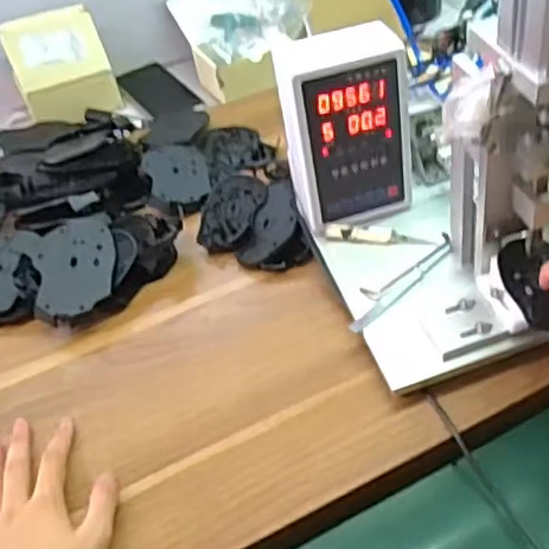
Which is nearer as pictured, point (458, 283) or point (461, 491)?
point (461, 491)

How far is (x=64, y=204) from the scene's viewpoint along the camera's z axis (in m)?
0.774

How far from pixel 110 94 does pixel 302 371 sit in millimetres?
598

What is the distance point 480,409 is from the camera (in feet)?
1.854

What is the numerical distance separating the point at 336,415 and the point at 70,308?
0.274m

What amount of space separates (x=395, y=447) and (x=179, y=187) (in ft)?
1.326

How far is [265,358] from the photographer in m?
0.650

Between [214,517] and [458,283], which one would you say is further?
[458,283]

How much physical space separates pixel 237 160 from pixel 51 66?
319 millimetres

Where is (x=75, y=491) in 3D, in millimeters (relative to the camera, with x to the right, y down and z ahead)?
(-150, 166, 568)

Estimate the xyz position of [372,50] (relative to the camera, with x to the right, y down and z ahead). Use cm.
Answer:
(8.7, -19.7, 61.6)

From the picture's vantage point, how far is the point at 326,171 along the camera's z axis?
2.170ft

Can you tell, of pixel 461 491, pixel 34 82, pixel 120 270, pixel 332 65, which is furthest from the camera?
pixel 34 82

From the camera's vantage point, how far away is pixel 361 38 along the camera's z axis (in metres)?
0.626

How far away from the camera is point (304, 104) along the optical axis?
61.6cm

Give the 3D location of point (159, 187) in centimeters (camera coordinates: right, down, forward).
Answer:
(-12.5, -9.7, 81.2)

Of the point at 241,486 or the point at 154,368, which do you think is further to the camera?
the point at 154,368

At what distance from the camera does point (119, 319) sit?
71.0 cm

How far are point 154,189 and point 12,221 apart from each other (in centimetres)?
15.3

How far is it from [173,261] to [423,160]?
0.932 feet

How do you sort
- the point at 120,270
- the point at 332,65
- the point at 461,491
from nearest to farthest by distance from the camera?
the point at 461,491
the point at 332,65
the point at 120,270

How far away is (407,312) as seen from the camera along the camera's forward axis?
1.995 feet

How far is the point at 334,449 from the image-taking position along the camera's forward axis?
0.557 meters
